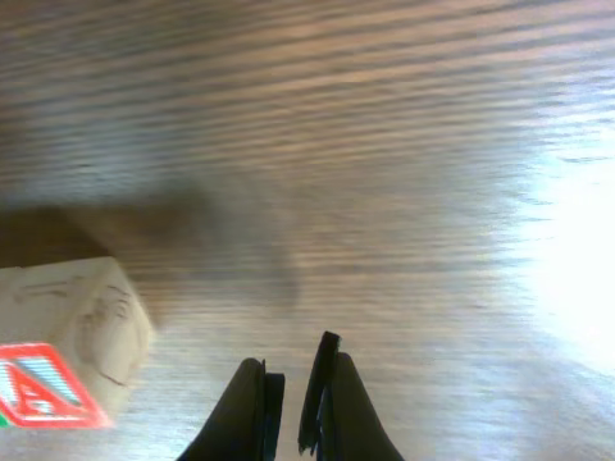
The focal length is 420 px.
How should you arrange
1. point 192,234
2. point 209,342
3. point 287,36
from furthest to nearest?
point 209,342 > point 192,234 > point 287,36

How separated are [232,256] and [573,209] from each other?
2.94 inches

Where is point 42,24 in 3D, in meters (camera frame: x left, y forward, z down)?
(0.052, 0.076, -0.041)

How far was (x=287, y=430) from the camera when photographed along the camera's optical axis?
14.0 cm

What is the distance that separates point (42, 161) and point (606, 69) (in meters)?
0.115

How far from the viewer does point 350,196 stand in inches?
3.61

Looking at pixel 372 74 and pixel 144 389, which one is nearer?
pixel 372 74

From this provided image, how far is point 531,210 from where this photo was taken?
90 mm

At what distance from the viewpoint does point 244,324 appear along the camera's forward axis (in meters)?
0.116

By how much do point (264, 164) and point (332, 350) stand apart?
0.141 feet

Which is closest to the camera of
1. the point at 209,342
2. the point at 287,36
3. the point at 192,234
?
the point at 287,36

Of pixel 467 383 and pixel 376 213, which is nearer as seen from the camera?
pixel 376 213

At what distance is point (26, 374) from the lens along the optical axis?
10.0 cm

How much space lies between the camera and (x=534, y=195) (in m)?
0.088

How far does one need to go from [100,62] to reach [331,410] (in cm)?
7.8

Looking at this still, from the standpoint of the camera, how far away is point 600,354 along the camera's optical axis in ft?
0.359

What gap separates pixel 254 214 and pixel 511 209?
0.055 metres

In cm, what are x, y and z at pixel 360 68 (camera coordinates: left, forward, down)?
(-1.0, 7.7, -3.0)

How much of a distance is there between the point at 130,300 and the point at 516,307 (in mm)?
99

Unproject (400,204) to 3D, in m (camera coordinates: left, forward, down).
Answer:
(-0.020, 0.092, -0.006)

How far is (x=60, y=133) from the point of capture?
8.8 centimetres

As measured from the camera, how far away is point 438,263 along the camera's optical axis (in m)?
0.099

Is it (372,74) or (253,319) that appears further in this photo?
(253,319)
